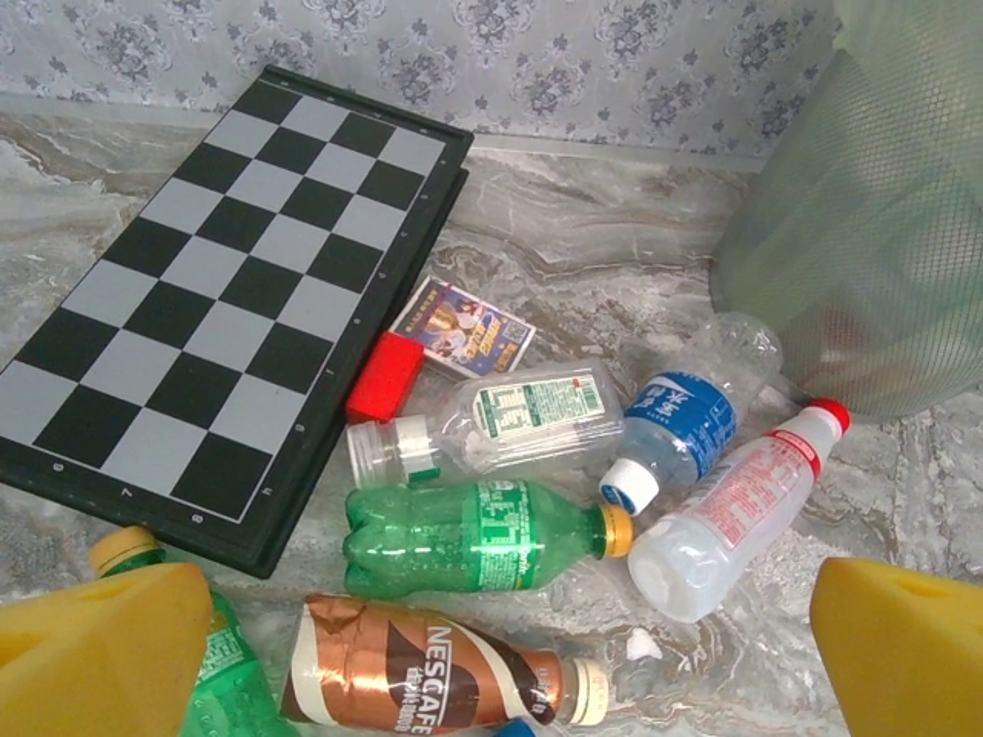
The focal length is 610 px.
- To guide a person at the camera from the brown Nescafe bottle at pixel (374,664) to the blue-capped bottle at pixel (681,421), do I say go right or left?
- right
- After the blue-capped bottle at pixel (681,421) and the green bottle at pixel (479,536) trade places, the blue-capped bottle at pixel (681,421) ends up on which side of where it started in the image, left or right?
- left
- If you extend the line from the red cap at pixel (834,407) through the red block at pixel (377,398) beyond the red block at pixel (377,398), does it keep heading left or right horizontally?
- left
- Which side of the green bottle at pixel (479,536) would I tap, right or left as seen in the image, to move it closer to the red cap at pixel (834,407)?
- left
